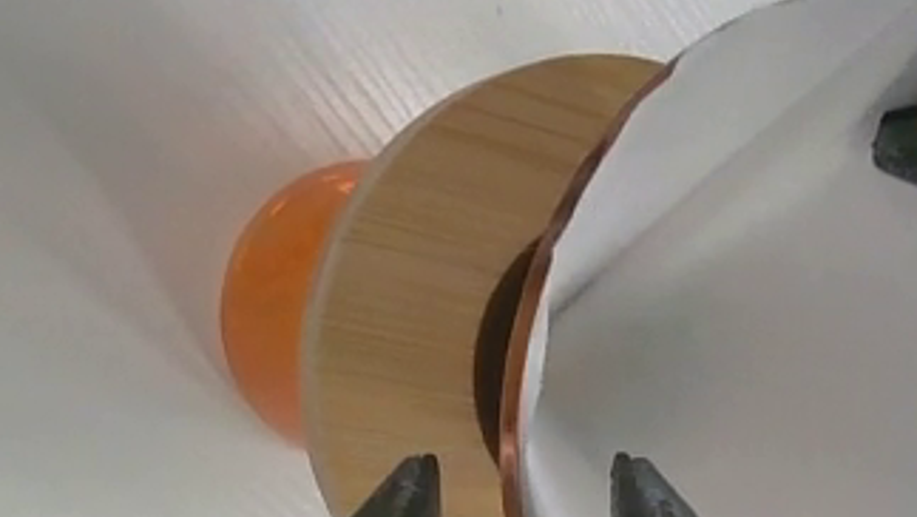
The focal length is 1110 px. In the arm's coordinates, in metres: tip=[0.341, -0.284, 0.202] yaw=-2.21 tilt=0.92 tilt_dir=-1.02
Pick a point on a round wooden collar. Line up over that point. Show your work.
Round wooden collar: at (449, 208)
Going straight down, the gripper lands at: (385, 431)
Gap right in the image ≈ 0.012 m
Gap up in the image ≈ 0.040 m
Image right, in the arm's axes = (cos(yaw), sin(yaw)) = (cos(-2.21), sin(-2.21)) = (-0.597, -0.803)
Image up, in the arm's axes = (-sin(yaw), cos(yaw)) = (0.803, -0.597)
Move = gap right × image right + gap up × image up = 0.012 × (-0.597, -0.803) + 0.040 × (0.803, -0.597) = (0.025, -0.034) m
Goal = tip + move = (0.341, -0.284) + (0.025, -0.034) = (0.366, -0.318) m
Distance to move = √(0.025² + (-0.034)²) = 0.042 m
Lined up already (within 0.02 m)? 0.042 ≥ 0.02, so no
